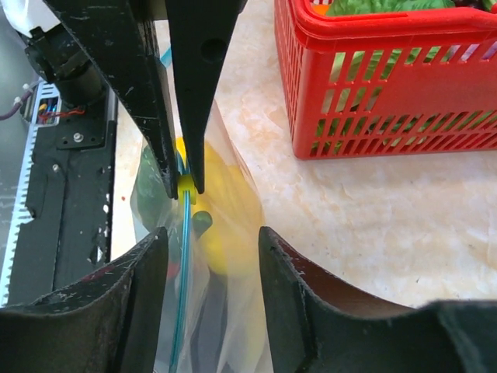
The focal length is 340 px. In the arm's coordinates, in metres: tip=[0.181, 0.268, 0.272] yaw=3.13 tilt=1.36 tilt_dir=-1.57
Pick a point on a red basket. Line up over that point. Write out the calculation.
Red basket: at (460, 99)
Spot straight below the gripper: (221, 316)
Error right in the picture: about 0.239 m
Error up in the picture: about 0.183 m
Picture right, in the arm's axes = (cos(yaw), sin(yaw)) = (cos(3.13), sin(3.13)) = (-1.000, 0.012)
Picture up, in the arm's axes = (-sin(yaw), cos(yaw)) = (-0.012, -1.000)
Move = error right * picture right + error up * picture up = 0.239 * (-1.000, 0.012) + 0.183 * (-0.012, -1.000) = (-0.241, -0.180) m
Goal = tip + move = (0.181, 0.268) + (-0.241, -0.180) = (-0.060, 0.088) m
Length of the move = sqrt((-0.241)^2 + (-0.180)^2) = 0.301 m
Lined up already (within 0.02 m)? 0.301 >= 0.02, so no
